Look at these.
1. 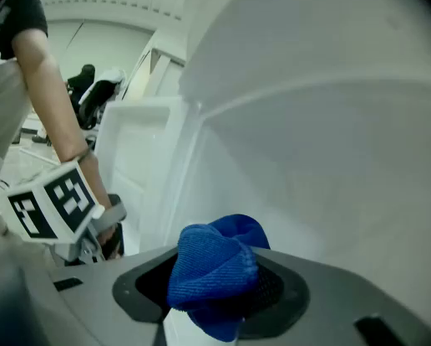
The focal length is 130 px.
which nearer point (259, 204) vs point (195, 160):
point (195, 160)
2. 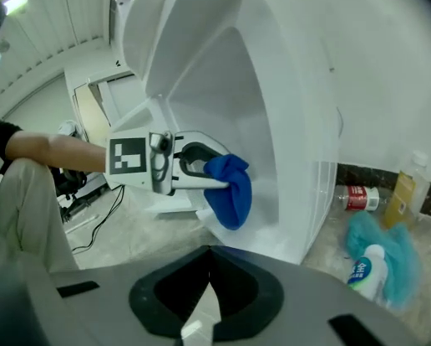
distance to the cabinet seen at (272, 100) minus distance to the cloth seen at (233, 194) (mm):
-99
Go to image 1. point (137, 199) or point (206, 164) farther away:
point (137, 199)
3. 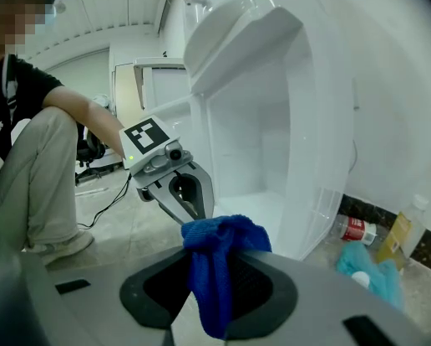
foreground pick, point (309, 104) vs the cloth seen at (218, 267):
cloth seen at (218, 267)
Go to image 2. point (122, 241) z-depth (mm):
404
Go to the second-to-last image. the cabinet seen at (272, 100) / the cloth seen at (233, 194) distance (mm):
143
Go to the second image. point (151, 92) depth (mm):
249
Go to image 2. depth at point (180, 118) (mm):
292
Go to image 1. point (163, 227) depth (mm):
178
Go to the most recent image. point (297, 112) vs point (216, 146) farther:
point (216, 146)
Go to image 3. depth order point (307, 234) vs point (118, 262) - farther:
point (118, 262)
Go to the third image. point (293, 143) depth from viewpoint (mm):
144
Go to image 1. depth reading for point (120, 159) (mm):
272
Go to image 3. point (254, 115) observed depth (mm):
362
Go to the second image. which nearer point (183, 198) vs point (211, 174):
point (211, 174)
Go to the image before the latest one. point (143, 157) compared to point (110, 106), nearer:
point (143, 157)
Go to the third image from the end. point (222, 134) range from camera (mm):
162
